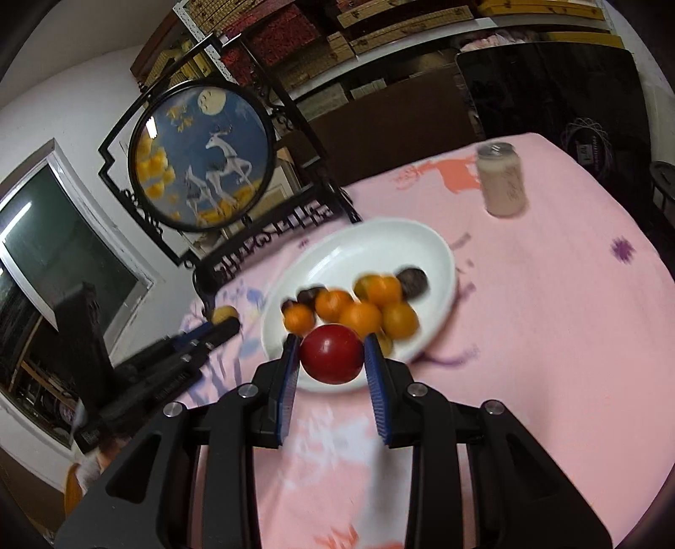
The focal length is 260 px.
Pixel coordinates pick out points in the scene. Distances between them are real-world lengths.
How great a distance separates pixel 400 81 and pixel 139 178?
952mm

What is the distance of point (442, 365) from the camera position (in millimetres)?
219

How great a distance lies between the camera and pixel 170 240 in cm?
126.4

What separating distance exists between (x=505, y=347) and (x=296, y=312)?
23.9cm

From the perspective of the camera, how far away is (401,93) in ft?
2.696

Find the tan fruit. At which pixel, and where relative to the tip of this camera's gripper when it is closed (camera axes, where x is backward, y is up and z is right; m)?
[223, 315], offset (-0.095, 0.000, -0.104)

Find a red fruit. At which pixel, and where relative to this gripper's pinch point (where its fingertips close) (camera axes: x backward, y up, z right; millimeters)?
[332,353], offset (13, 1, -2)

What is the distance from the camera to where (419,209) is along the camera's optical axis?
1.321 ft

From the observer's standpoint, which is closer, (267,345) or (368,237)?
(267,345)

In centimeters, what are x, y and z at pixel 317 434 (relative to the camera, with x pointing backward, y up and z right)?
(-22.8, -16.1, -1.7)

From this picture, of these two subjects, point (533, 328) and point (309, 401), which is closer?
point (533, 328)

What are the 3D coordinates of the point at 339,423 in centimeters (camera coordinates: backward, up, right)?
(-22.7, -14.6, 0.5)

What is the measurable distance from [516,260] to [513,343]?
10.4 cm

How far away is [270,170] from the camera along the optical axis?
44.6cm

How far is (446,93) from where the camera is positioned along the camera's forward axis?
760 mm

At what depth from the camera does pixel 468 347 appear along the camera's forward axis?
21.5 centimetres

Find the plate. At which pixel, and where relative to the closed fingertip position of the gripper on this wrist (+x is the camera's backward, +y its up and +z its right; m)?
(379,237), offset (-0.244, 0.093, 0.065)

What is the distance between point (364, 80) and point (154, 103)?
907 mm

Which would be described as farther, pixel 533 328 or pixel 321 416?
pixel 321 416

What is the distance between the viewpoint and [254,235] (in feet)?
1.679
